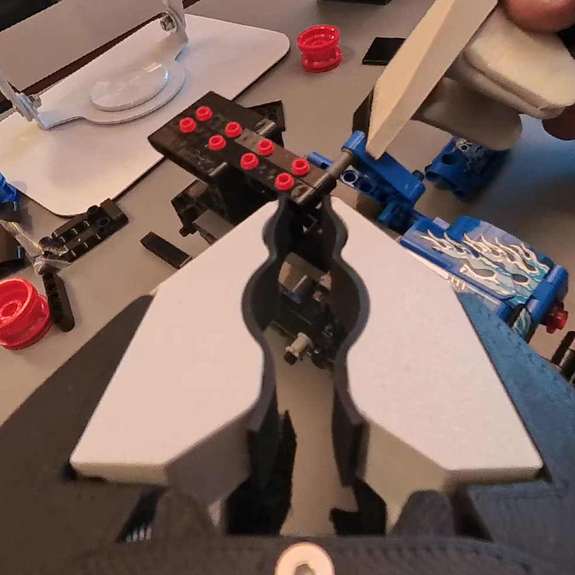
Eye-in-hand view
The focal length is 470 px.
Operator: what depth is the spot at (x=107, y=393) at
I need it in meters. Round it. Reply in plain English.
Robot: The camera is separated from the spot at (x=107, y=393) by 0.08 m.
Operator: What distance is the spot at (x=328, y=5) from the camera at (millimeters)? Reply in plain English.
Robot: From where the picture was taken, the spot at (x=328, y=5) is about 390 mm away.
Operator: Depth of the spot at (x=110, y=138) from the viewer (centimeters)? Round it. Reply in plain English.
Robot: From the viewpoint of this photo, the spot at (x=110, y=138) is 33 cm away.
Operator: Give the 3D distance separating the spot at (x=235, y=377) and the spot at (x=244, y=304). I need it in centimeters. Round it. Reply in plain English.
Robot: Taking depth into account, the spot at (x=235, y=377) and the spot at (x=244, y=304) are 2 cm apart.
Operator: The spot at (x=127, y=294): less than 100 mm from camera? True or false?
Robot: False.
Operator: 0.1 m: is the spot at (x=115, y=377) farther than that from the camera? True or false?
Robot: False.
